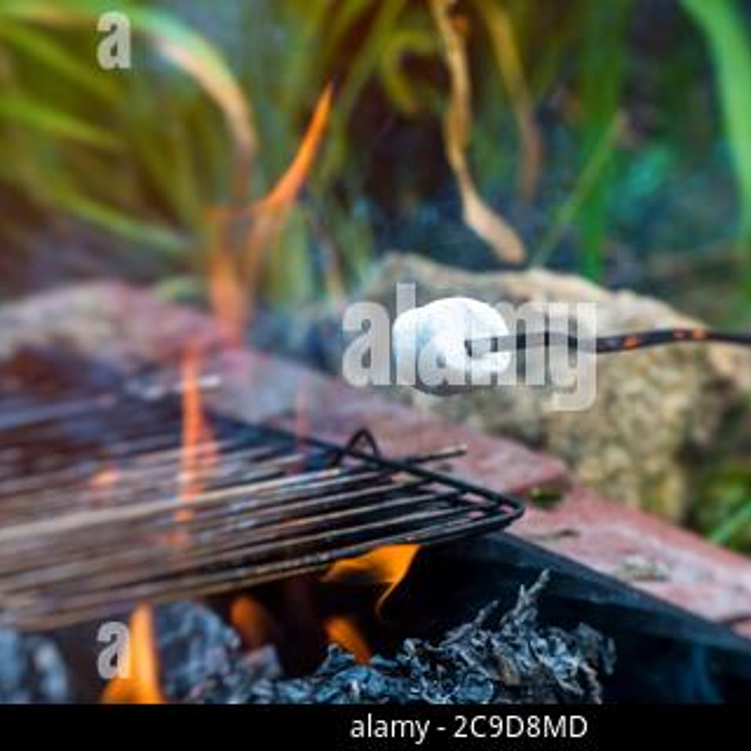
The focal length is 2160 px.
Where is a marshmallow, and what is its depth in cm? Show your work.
Pixel: (447, 346)
Edge pixels: (395, 355), (508, 334)
Span in pixels = √((508 - 395)² + (355 - 334)²) = 115 px
Actual span ≈ 3.1 cm
Distance = focal length × actual span / span in pixels = 2160 × 3.1 / 115 = 58.2 cm
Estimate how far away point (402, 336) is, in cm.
59.4
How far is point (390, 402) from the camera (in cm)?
63.1
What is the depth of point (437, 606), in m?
0.575
